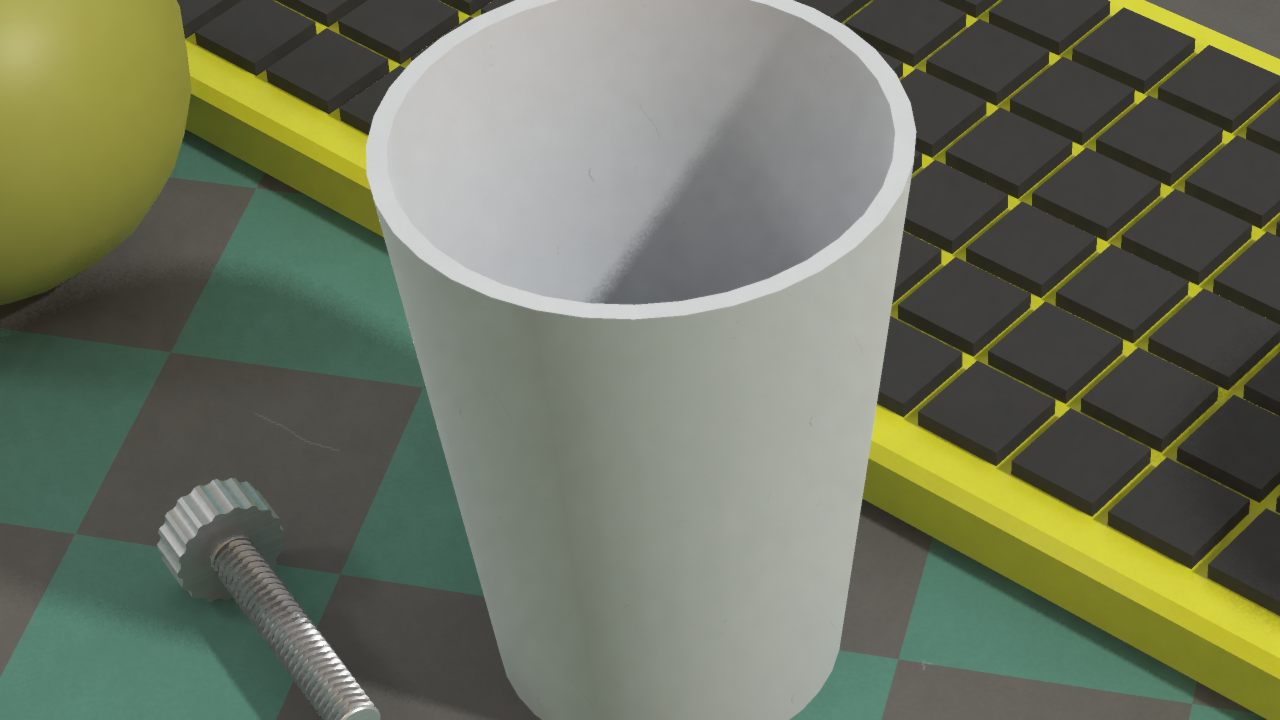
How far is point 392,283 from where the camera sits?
66.0 centimetres

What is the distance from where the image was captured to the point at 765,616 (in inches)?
21.71

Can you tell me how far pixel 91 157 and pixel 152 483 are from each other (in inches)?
2.21

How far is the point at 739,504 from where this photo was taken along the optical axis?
0.529 m

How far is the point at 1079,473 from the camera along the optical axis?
59.0 cm

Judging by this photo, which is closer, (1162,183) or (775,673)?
(775,673)

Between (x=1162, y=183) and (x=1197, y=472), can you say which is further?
(x=1162, y=183)

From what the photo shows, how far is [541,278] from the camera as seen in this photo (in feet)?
1.887

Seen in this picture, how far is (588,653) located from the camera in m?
0.555

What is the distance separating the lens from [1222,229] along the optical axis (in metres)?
0.634

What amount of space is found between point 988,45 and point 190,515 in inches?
7.10

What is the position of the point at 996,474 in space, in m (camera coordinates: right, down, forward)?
(0.058, 0.018, 0.595)

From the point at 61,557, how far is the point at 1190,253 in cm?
19.7

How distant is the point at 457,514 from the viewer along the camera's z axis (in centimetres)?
61.5

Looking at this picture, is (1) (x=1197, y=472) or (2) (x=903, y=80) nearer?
(1) (x=1197, y=472)

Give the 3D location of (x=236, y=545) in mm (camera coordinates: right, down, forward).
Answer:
(-65, 30, 593)

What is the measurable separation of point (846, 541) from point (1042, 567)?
0.140ft

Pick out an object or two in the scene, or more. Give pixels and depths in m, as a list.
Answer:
- cup (664,423): 0.512 m
